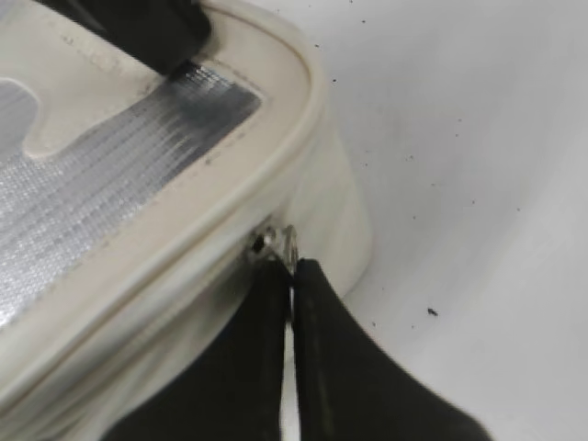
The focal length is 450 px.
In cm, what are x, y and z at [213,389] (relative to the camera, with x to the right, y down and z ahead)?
(-1.2, 2.7, 6.7)

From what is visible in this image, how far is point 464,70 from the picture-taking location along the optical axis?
0.221 meters

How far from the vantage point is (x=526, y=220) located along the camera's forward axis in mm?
195

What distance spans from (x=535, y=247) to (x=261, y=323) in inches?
5.91

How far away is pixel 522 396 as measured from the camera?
17.8cm

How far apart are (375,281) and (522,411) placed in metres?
0.074

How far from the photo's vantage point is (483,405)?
180 millimetres

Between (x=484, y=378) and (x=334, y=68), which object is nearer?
(x=484, y=378)

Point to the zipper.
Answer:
(272, 241)

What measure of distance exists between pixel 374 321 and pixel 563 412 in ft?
0.254

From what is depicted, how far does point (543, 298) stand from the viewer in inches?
7.30

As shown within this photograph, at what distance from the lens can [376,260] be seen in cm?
20.5

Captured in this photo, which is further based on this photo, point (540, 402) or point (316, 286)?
point (540, 402)

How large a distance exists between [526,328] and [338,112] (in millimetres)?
129

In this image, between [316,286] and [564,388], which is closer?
[316,286]

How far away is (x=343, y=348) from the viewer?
7.8 centimetres

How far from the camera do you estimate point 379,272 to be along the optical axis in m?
0.203

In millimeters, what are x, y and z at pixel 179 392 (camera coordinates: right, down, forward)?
(-17, 28, 66)
